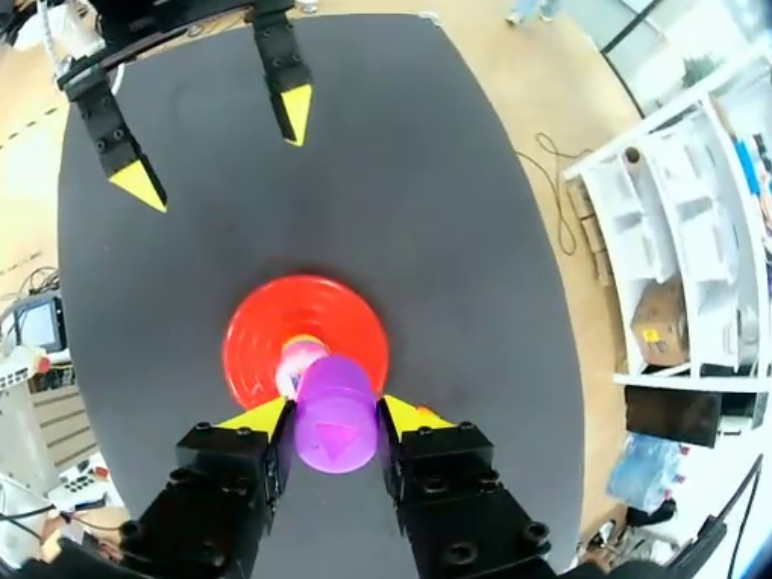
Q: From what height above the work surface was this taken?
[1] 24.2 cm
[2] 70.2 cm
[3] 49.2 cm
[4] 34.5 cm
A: [4] 34.5 cm
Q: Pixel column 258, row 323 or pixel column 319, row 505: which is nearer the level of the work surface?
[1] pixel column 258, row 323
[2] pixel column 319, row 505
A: [2] pixel column 319, row 505
